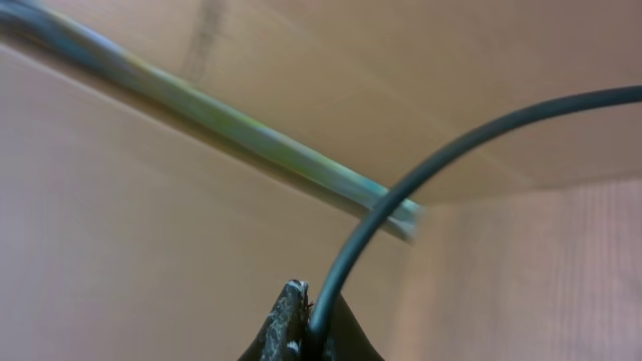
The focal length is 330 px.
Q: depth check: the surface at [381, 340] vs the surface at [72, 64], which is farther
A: the surface at [381, 340]
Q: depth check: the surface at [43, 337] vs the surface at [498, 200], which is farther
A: the surface at [498, 200]
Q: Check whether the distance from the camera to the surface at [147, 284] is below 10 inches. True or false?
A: false
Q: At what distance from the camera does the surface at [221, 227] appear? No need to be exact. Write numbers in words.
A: eighteen inches
